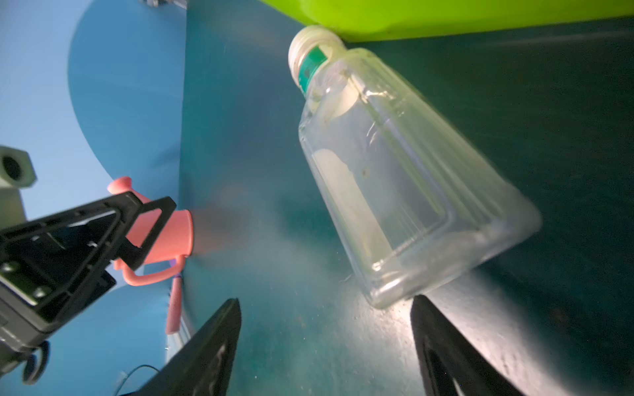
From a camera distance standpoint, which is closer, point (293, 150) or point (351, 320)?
point (351, 320)

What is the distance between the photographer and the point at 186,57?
0.544 metres

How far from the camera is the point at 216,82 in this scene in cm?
38.0

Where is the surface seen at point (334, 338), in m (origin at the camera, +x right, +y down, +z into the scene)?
(0.012, 0.114, 0.173)

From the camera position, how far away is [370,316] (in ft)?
0.492

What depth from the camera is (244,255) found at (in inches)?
11.39

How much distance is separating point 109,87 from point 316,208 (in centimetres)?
58.6

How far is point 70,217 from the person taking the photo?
0.556 feet

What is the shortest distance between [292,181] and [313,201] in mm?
36

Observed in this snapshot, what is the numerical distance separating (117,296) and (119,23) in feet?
1.911

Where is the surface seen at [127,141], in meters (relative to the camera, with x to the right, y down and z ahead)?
(-0.441, -0.087, 0.512)

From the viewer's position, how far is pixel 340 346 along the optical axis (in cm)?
16.9

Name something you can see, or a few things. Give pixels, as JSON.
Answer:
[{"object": "pink watering can", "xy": [164, 236]}]

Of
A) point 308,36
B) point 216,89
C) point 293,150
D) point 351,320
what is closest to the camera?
point 308,36

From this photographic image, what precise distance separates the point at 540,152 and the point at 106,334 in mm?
813

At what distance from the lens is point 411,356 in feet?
0.424

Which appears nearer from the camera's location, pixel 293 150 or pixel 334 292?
pixel 334 292

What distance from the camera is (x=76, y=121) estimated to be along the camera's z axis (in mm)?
463
